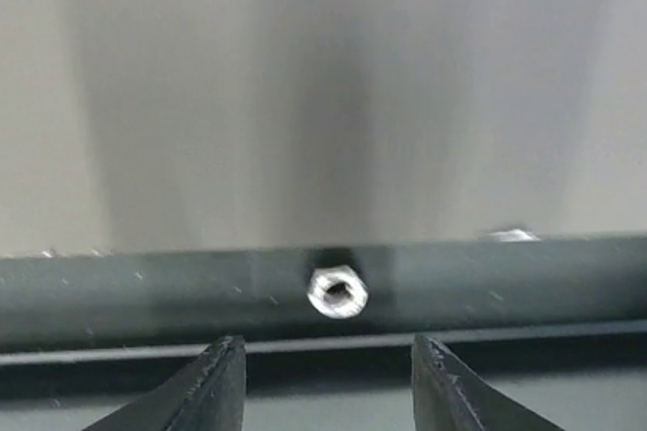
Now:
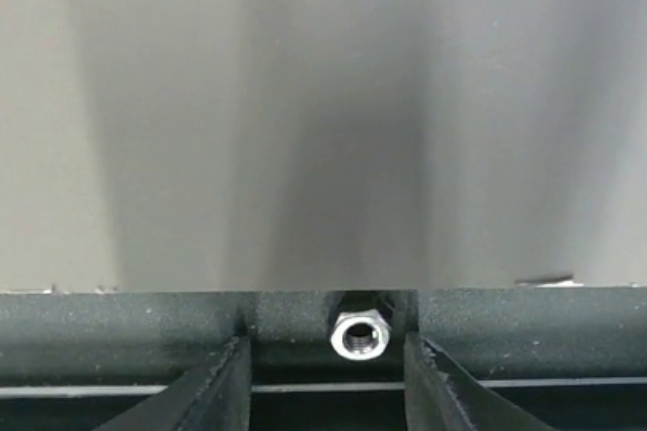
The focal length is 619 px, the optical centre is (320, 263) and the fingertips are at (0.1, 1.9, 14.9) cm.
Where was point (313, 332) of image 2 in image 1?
[292, 291]
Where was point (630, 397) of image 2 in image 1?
[582, 342]
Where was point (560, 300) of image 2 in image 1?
[517, 254]
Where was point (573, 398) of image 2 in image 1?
[532, 344]
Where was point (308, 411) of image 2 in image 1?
[290, 364]
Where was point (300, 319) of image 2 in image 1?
[279, 278]
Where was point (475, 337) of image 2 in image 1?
[442, 290]
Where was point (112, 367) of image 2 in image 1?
[105, 331]
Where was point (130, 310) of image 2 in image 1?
[121, 275]
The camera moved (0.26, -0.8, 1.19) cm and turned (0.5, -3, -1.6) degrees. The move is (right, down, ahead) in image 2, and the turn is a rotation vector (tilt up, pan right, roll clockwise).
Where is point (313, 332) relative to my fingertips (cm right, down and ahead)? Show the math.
Same point in image 1: (292, 291)
Lens distortion: small
Corrected for the turn = (292, 291) rotated by (-0.5, 3, 1.6) degrees = (324, 296)
Parallax in y = 296 - 332 = -36 px
Pixels from centre = 296 - 263 = 33 px
Depth = (focal length · move down - pixels from centre · move ahead) / parallax = (619 · (-0.8) - 33 · 1.19) / (-36) = (-495.2 - 39.27) / (-36) = -534.47 / (-36) = 14.8 cm
Right of the camera = (x - centre x) · depth / focal length = (313 - 320) · 14.8 / 619 = -0.2 cm
Down from the camera = (y - centre y) · depth / focal length = (332 - 263) · 14.8 / 619 = 1.6 cm
From the fingertips = (right, down, depth) - fingertips = (-0.2, 1.6, 14.8) - (0.1, 1.9, 14.9) = (-0.3, -0.3, -0.1) cm
Is that point where the fingertips would close? yes
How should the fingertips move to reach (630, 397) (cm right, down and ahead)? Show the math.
Same point in image 1: (582, 342)
Lens distortion: small
Corrected for the turn = (582, 342) rotated by (-0.5, 3, 1.6) degrees = (619, 357)
Parallax in y = 357 - 397 = -40 px
Pixels from centre = 357 - 263 = 94 px
Depth = (focal length · move down - pixels from centre · move ahead) / parallax = (619 · (-0.8) - 94 · 1.19) / (-40) = (-495.2 - 111.86) / (-40) = -607.06 / (-40) = 15.2 cm
Right of the camera = (x - centre x) · depth / focal length = (630 - 320) · 15.2 / 619 = 7.6 cm
Down from the camera = (y - centre y) · depth / focal length = (397 - 263) · 15.2 / 619 = 3.3 cm
From the fingertips = (right, down, depth) - fingertips = (7.6, 3.3, 15.2) - (0.1, 1.9, 14.9) = (7.5, 1.4, 0.3) cm
Is that point where the fingertips would close? no
